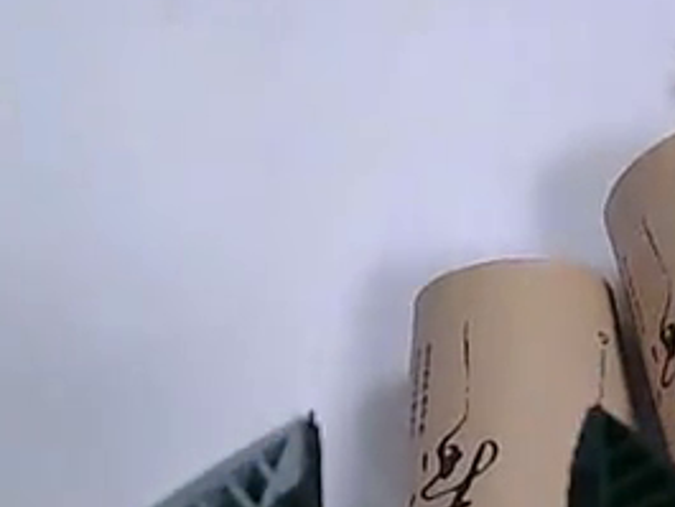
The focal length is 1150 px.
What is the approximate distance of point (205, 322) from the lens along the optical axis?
35.8 centimetres

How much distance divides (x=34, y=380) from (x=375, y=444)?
11.8 centimetres

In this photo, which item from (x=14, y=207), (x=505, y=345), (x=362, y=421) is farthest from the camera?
(x=14, y=207)

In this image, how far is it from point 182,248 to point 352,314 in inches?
2.51

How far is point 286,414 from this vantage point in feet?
1.113

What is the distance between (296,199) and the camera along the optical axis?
35.9cm

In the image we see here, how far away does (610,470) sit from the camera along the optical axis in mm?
119

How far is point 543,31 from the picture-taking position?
0.346 metres

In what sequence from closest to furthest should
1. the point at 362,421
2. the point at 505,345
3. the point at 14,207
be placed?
1. the point at 505,345
2. the point at 362,421
3. the point at 14,207

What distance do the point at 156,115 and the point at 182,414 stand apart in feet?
0.335

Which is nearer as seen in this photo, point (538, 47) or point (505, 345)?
point (505, 345)

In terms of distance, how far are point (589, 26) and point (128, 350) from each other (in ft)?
0.569

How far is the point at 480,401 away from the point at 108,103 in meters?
0.200

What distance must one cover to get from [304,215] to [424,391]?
0.349 feet

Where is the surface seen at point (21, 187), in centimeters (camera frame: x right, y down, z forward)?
(-10.8, -2.3, 39.8)

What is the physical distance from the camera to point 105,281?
14.75 inches

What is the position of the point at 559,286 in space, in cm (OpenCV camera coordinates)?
(5.1, 0.8, 26.4)

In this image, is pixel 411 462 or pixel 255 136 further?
pixel 255 136

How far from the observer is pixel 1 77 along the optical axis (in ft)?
1.362

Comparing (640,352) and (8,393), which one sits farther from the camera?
(8,393)

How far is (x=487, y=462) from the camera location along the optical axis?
0.792ft

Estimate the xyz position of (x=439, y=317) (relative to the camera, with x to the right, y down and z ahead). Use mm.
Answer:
(24, 15, 269)

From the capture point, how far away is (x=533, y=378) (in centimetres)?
25.0
